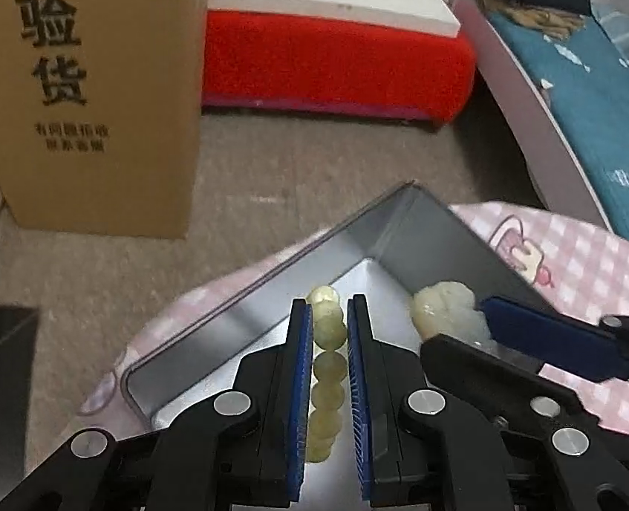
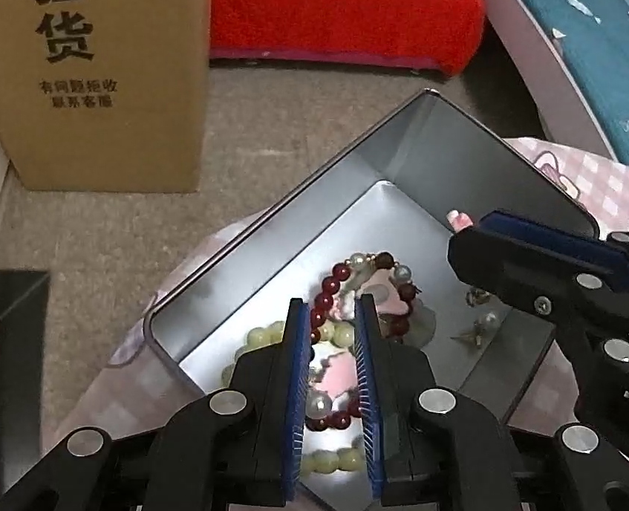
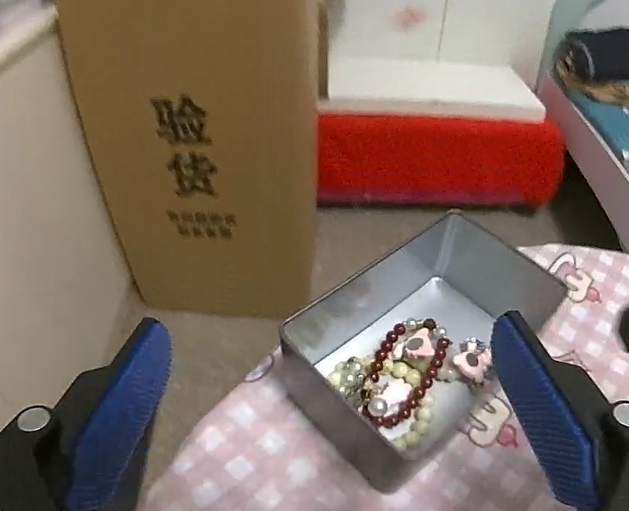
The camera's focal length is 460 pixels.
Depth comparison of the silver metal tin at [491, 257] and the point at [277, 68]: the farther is the point at [277, 68].
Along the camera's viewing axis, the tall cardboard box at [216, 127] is 79 cm out.
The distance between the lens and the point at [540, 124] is 117 cm.
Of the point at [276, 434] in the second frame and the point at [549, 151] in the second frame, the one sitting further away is the point at [549, 151] in the second frame.
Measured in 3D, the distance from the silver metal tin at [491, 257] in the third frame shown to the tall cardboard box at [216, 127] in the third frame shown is 63 cm.
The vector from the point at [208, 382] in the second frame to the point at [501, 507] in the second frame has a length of 14 cm.
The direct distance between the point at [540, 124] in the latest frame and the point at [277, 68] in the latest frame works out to 86 cm.
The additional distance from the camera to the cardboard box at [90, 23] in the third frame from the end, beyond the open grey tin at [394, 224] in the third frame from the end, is 35 cm.
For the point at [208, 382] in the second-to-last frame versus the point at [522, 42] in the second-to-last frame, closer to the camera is the point at [208, 382] in the second-to-last frame.
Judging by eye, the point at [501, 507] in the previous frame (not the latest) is 6 cm from the camera.
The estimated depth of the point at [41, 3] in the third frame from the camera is 71 cm.
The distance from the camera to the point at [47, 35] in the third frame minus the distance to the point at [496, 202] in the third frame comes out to -72 cm.
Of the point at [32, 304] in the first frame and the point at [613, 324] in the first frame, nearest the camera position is the point at [613, 324] in the first frame.
